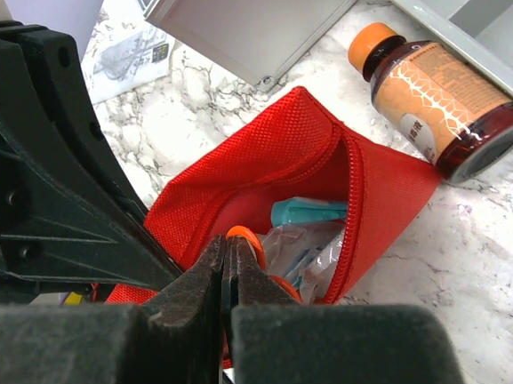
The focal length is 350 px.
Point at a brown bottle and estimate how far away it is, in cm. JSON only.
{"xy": [459, 120], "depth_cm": 15.6}
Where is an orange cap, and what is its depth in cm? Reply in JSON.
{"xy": [378, 31], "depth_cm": 19.7}
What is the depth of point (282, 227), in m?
0.179
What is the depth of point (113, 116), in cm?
44.6
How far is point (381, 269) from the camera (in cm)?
21.1
